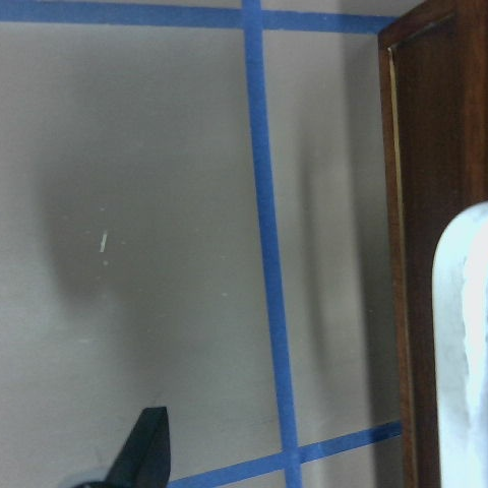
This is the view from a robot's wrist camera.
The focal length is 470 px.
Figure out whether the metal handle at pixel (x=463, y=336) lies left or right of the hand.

right

